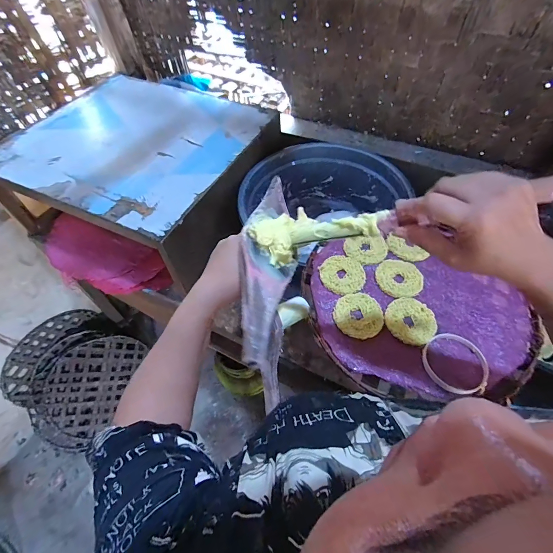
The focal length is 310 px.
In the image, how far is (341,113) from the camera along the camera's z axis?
101.4cm

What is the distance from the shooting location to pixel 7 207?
2.862 feet

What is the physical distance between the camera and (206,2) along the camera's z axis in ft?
3.147

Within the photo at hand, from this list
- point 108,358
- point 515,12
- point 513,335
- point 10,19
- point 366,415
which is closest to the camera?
point 366,415

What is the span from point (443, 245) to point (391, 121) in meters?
0.833

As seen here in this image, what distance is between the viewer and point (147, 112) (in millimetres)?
892

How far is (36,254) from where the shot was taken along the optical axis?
1082mm

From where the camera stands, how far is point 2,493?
1182 mm

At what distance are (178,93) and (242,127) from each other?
0.299m

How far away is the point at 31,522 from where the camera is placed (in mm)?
1175

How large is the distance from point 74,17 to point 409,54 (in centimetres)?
108.5

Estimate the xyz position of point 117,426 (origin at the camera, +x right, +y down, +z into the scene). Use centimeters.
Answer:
(-15.8, 14.9, 31.0)

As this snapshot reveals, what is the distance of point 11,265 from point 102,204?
2.080 feet

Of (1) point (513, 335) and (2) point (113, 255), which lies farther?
(2) point (113, 255)

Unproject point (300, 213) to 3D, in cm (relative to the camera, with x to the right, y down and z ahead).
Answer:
(2.5, -6.5, 32.2)

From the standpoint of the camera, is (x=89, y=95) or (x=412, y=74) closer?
(x=412, y=74)

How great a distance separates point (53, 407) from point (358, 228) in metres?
1.426

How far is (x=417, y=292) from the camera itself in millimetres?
541

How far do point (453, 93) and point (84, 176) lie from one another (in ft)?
3.123

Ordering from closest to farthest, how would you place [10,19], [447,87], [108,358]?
[447,87] < [10,19] < [108,358]

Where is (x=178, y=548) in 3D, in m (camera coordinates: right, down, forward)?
(-0.059, 0.164, 0.189)

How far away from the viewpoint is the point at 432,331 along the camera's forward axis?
1.628 ft

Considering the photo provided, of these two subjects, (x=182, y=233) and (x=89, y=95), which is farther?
(x=89, y=95)
